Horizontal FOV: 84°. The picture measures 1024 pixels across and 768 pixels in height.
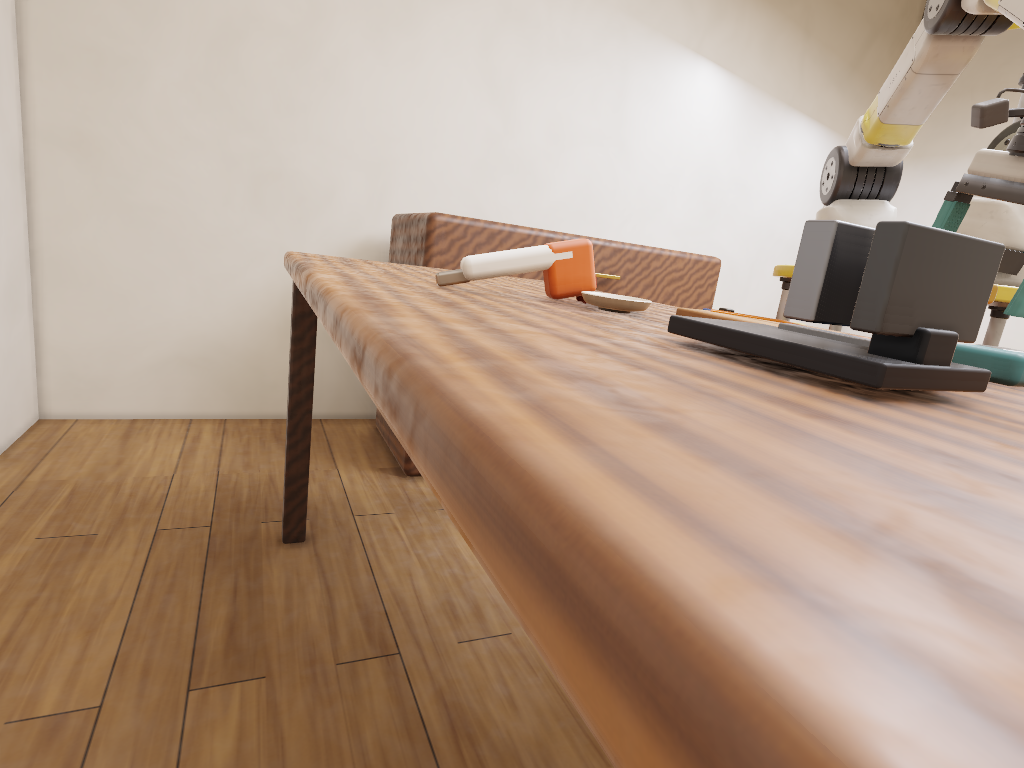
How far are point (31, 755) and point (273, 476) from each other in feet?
3.63

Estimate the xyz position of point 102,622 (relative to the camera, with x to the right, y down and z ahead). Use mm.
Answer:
(-846, 493, 1168)

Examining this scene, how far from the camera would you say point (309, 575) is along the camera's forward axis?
141.9cm

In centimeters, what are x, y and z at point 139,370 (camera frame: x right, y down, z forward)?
(-149.0, -5.4, 226.0)

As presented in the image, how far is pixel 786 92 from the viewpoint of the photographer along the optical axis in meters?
3.19

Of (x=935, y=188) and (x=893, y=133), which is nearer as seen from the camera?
(x=893, y=133)

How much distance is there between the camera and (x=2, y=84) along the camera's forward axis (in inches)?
70.01

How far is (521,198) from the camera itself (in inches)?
107.08

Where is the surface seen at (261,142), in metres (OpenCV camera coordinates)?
(-0.988, -0.953, 2.229)

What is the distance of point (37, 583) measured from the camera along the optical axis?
1258 mm

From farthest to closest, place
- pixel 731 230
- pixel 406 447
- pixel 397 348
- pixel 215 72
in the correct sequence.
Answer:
1. pixel 731 230
2. pixel 215 72
3. pixel 397 348
4. pixel 406 447

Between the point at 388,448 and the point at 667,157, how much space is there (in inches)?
82.00

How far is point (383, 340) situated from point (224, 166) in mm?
2250

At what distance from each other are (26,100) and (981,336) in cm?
447.8

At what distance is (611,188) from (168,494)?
7.772ft

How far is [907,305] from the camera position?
1.268 feet

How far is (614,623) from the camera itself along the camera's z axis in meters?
0.12

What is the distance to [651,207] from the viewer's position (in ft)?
9.93

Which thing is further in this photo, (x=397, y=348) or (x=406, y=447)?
(x=397, y=348)

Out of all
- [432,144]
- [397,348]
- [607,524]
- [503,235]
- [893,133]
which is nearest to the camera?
[607,524]

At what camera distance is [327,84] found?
89.36 inches

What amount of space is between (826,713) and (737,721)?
0.01 m

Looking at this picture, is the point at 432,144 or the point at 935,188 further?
the point at 935,188
